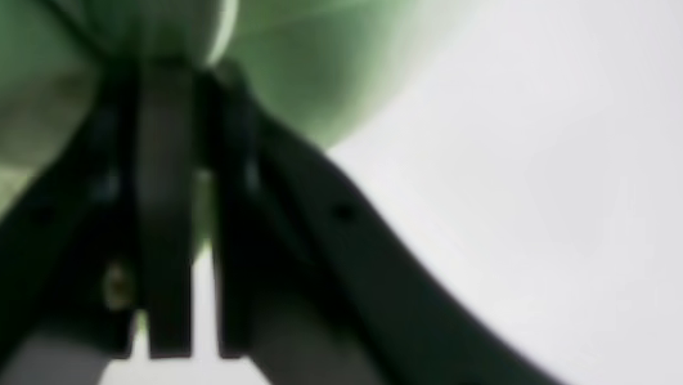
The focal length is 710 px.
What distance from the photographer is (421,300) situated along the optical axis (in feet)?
0.242

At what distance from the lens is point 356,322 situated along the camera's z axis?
7.1 cm

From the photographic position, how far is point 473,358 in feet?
0.222

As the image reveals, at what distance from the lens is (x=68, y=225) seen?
3.08 inches

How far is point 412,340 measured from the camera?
6.8 cm

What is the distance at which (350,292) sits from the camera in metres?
0.073

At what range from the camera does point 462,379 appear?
6.5 centimetres
